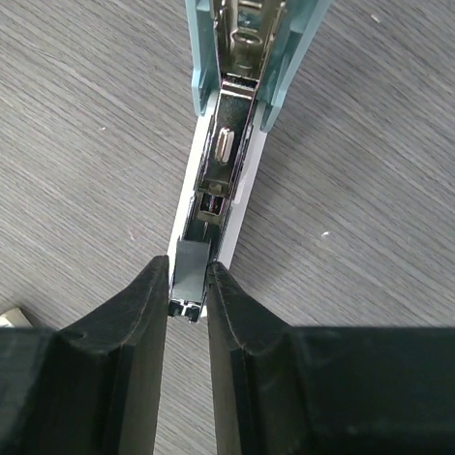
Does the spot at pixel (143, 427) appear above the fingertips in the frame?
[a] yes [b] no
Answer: b
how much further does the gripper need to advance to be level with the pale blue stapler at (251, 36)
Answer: 1.1 cm
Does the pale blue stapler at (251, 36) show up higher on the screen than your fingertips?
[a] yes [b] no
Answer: a
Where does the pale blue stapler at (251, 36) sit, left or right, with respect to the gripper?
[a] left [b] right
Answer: b
